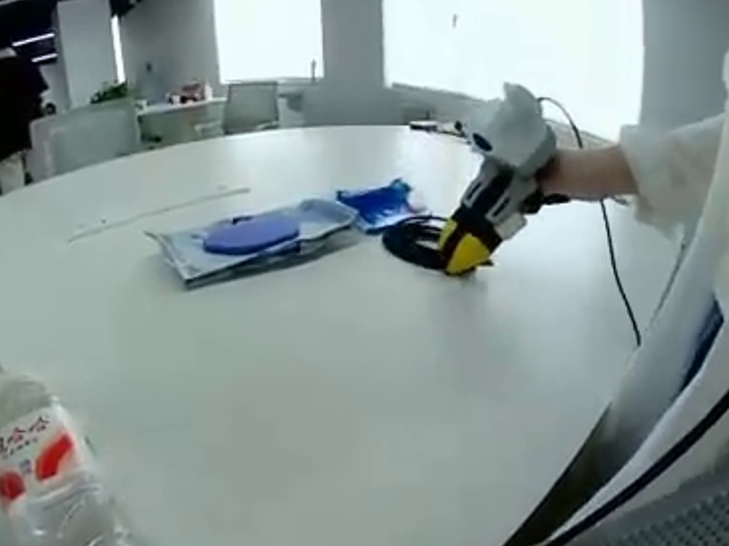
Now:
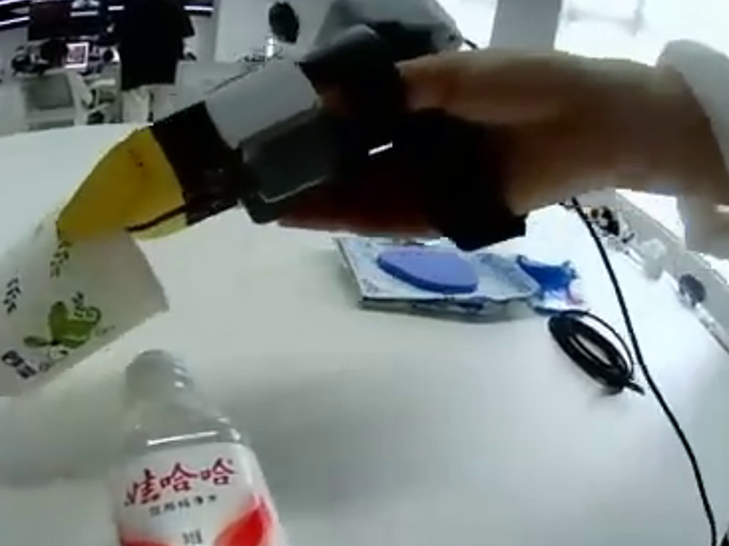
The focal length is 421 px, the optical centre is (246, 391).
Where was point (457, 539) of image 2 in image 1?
[280, 435]
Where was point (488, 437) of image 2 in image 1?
[309, 350]
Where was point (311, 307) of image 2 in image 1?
[148, 304]
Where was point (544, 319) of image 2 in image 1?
[377, 237]
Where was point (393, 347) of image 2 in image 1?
[217, 310]
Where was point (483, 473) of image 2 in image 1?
[302, 379]
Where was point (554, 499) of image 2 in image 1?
[385, 379]
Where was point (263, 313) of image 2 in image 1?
[109, 322]
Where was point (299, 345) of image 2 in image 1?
[138, 336]
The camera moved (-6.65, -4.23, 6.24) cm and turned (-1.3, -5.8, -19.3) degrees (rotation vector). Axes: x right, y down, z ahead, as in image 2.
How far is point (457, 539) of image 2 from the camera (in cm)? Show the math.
Match in image 1: (280, 435)
Lens distortion: too large to triangulate
Depth by eye ≈ 17.5 cm
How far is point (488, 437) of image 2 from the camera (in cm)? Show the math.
Match in image 1: (309, 350)
Lens distortion: too large to triangulate
Depth by eye ≈ 22.5 cm
